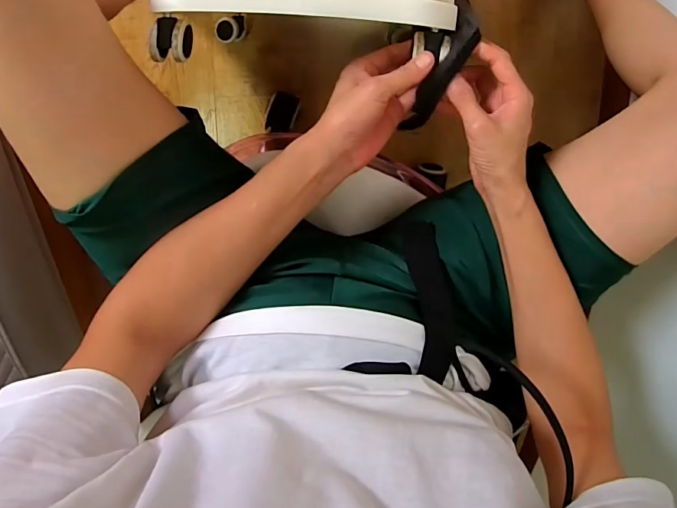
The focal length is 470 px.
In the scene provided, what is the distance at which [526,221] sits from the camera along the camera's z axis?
0.372 meters

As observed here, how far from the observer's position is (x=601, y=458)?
31.2cm

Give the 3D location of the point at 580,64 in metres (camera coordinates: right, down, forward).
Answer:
(0.420, -0.309, 0.681)

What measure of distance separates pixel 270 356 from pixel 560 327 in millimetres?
240

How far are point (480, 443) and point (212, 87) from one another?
0.660 meters

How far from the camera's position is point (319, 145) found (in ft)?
1.233

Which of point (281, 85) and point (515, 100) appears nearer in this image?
point (515, 100)

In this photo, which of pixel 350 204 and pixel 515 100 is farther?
pixel 350 204

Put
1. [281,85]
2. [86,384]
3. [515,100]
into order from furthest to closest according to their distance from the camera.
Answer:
[281,85], [515,100], [86,384]

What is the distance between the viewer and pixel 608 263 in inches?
15.13

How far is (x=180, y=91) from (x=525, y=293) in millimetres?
618

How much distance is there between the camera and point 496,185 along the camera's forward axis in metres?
0.375

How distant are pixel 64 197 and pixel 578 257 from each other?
1.458 feet

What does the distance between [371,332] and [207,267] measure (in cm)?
13.4

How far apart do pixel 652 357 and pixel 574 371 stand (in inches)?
15.48

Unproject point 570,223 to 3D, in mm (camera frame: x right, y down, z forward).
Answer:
(210, -21, 390)

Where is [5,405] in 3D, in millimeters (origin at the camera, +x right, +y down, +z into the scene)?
(-219, 114, 246)

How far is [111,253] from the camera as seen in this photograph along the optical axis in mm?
370

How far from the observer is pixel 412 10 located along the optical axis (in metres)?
0.343

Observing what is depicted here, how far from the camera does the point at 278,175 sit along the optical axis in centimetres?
37.4

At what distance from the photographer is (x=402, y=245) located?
1.457 feet

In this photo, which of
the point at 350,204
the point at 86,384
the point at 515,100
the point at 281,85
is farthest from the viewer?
the point at 281,85
